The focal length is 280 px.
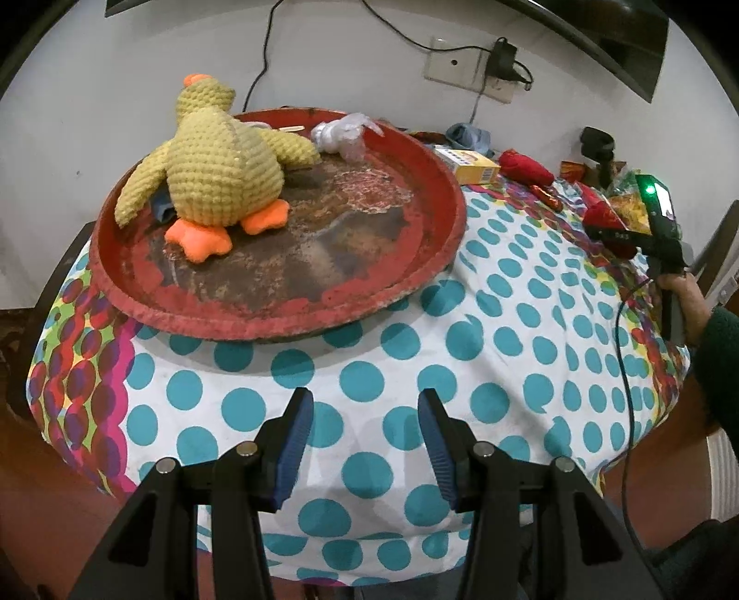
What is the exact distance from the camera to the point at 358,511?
0.368 feet

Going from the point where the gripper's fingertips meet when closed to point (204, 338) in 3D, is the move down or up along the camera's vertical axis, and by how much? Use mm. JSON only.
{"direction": "up", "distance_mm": 26}

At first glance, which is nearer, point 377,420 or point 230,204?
point 377,420

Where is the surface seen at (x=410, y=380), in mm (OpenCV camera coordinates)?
(26, 35, 156)

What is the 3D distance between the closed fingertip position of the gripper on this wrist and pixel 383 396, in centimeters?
2.3

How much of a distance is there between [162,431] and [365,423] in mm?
112

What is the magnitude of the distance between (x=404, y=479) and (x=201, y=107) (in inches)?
11.94

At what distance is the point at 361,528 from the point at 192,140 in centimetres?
26.0

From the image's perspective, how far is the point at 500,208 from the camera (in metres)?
0.301

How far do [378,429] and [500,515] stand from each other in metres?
0.093

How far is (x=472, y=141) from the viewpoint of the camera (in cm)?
35.8

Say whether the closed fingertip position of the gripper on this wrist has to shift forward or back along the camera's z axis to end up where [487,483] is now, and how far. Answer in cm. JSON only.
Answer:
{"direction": "back", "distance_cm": 7.0}

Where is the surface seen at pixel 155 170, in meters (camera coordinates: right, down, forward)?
(-0.169, -0.120, 0.159)

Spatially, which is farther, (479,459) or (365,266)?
(365,266)

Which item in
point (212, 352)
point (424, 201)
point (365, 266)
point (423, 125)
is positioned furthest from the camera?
point (423, 125)

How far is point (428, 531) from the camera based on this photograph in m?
0.110

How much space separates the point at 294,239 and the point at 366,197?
8.7cm

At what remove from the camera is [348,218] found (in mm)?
227

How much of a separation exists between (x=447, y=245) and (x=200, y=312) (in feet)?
0.540

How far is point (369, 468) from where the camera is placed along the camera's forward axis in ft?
0.412

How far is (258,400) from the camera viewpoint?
0.452 feet

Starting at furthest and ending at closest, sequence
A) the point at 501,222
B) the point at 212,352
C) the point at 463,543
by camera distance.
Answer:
the point at 501,222 → the point at 212,352 → the point at 463,543

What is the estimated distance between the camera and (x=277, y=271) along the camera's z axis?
187 mm

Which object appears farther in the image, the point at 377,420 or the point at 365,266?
the point at 365,266

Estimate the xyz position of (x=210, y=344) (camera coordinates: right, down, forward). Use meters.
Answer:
(-0.092, 0.015, 0.152)

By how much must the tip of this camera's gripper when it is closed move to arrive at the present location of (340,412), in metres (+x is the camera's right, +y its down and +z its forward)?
(-0.012, 0.014, 0.011)

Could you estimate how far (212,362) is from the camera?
0.477 feet
